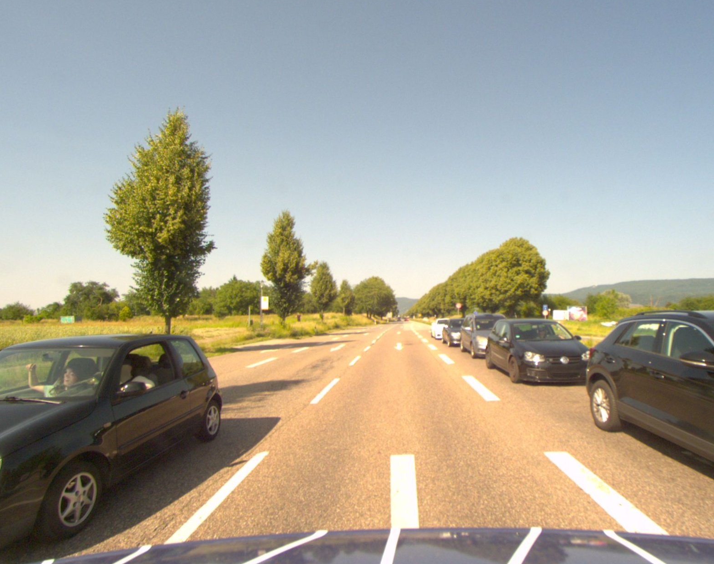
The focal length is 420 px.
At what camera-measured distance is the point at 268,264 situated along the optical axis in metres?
38.1

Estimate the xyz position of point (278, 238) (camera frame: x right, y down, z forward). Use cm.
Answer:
(-685, -388, 3936)

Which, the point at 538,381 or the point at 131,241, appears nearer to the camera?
the point at 538,381

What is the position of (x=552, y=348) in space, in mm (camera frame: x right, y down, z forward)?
(4363, 1463, 8737)

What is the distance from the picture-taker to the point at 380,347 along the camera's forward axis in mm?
22188

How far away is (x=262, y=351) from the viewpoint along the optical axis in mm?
22000

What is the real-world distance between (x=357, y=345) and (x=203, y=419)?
1931cm

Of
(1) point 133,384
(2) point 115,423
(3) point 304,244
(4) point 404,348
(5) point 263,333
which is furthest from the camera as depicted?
(3) point 304,244

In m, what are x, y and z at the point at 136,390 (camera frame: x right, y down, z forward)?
(-2.27, 1.15, 4.51)

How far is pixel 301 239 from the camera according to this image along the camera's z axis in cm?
4006

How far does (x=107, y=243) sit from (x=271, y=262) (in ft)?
64.1

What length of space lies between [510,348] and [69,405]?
8.27 metres

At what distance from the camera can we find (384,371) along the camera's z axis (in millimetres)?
12544

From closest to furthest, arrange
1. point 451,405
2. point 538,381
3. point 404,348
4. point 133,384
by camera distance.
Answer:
point 133,384 < point 451,405 < point 538,381 < point 404,348

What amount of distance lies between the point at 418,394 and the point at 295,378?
4.29 meters

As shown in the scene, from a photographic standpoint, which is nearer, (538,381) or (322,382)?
(538,381)

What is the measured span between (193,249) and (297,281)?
18.4m

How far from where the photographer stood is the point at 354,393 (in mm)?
8958

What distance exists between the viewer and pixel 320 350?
21.6m

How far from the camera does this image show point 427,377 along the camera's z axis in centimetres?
1085

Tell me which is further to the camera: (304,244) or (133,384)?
(304,244)

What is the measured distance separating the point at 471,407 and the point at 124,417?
5.42m

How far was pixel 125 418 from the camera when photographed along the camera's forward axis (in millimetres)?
3780
